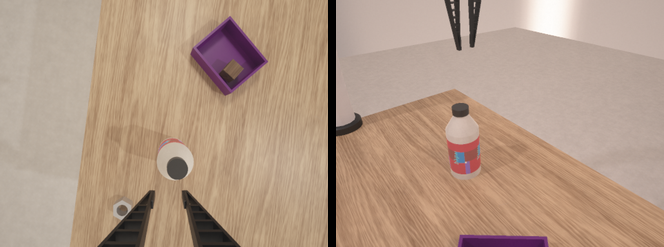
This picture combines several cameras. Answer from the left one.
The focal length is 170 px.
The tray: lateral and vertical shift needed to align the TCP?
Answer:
Right 5.1 inches and up 8.8 inches.
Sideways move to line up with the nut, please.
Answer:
Left 4.2 inches.
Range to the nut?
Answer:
14.9 inches.
